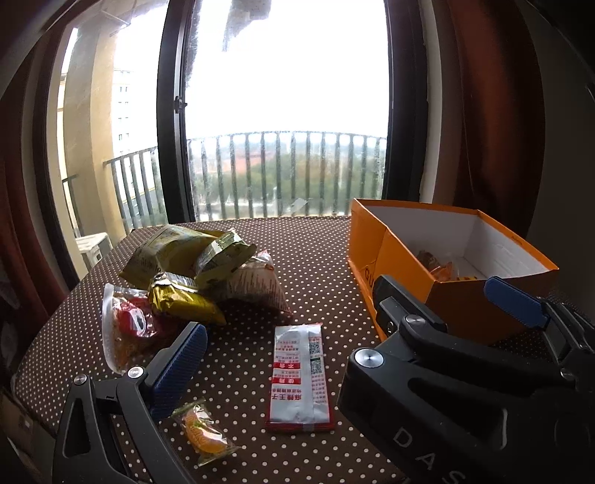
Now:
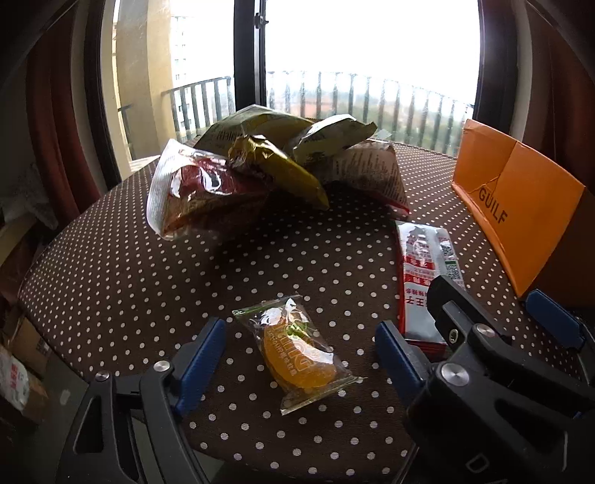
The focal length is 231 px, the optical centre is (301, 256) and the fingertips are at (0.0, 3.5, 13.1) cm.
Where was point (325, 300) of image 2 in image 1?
[222, 400]
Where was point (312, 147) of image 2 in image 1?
[207, 276]
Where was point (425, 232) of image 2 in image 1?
[297, 335]
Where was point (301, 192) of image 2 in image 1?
[202, 319]
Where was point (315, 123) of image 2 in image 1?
[214, 239]
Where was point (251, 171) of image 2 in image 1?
[163, 314]
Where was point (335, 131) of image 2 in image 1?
[224, 257]
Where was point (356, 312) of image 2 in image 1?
[241, 406]
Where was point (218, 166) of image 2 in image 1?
[143, 305]
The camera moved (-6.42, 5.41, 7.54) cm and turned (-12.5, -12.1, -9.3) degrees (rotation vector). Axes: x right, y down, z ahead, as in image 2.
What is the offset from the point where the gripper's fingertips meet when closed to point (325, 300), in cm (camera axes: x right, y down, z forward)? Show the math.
Match in image 1: (222, 400)
Lens distortion: too large to triangulate
Depth by eye: about 13.6 cm
Right of the camera = (x - centre x) * depth / focal length = (325 - 301) * 13.6 / 231 = 1.4 cm
Down from the camera = (y - centre y) * depth / focal length = (300 - 256) * 13.6 / 231 = 2.6 cm
Offset = (right, down, depth) - fingertips = (1.4, 2.6, 13.6) - (0.0, 3.5, 13.1) = (1.4, -0.9, 0.5) cm
Would closing now pinch that exact spot? maybe
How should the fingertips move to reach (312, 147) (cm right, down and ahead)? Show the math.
Match in image 1: (207, 276)
Lens distortion: too large to triangulate
Depth by eye: about 20.3 cm
Right of the camera: about 1.1 cm
Down from the camera: about -10.4 cm
Offset = (right, down, depth) - fingertips = (1.1, -10.4, 20.3) - (0.0, 3.5, 13.1) = (1.1, -13.9, 7.2) cm
Would closing now pinch that exact spot? no
